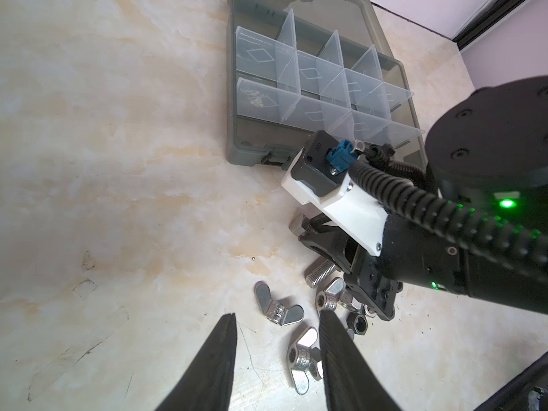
Checking: how far is the surface at (218, 199) from my camera right now? Answer in cm. No need to be exact.
Answer: 25
Which is the far one, the surface at (396, 304) or the surface at (61, 35)?
Answer: surface at (396, 304)
Tell which is farther away: the surface at (353, 374) or the surface at (145, 356).
Answer: surface at (145, 356)
